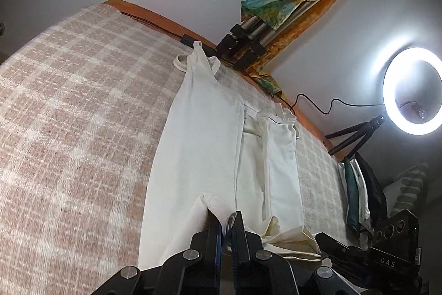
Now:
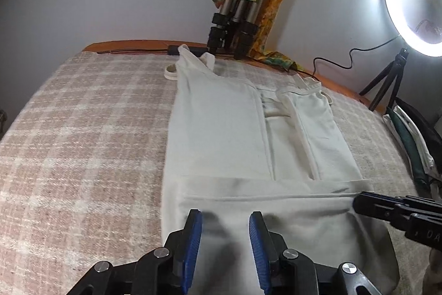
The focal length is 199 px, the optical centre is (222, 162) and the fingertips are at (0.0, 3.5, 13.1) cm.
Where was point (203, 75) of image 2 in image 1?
[207, 77]
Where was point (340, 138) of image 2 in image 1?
[294, 168]
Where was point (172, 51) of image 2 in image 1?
[186, 41]
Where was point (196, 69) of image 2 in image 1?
[202, 69]
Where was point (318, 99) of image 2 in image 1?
[288, 130]
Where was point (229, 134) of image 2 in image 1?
[213, 136]
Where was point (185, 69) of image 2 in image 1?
[194, 65]
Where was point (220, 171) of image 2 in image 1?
[199, 163]
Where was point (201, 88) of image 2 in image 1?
[202, 88]
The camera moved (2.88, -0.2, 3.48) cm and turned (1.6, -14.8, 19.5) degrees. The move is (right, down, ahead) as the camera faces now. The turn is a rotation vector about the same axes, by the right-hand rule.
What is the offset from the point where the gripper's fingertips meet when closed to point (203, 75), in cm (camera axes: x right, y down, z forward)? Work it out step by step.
Same point in image 1: (207, 77)
Lens distortion: too large to triangulate
Depth by eye ~ 22.0 cm
Right of the camera ~ -2.3 cm
Down from the camera ~ -10.3 cm
Offset = (right, down, depth) - fingertips = (-2.3, -10.3, 22.0) - (0.0, 3.5, 13.1) = (-2.3, -13.8, 8.9) cm
Between the fingers? no
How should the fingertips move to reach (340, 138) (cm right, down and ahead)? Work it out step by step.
Same point in image 1: (294, 168)
Lens distortion: too large to triangulate
Depth by eye ~ 22.7 cm
Right of the camera ~ 15.5 cm
Down from the camera ~ -3.1 cm
Offset = (right, down, depth) - fingertips = (15.5, -3.1, 22.7) - (0.0, 3.5, 13.1) = (15.5, -6.6, 9.6) cm
Between the fingers? no
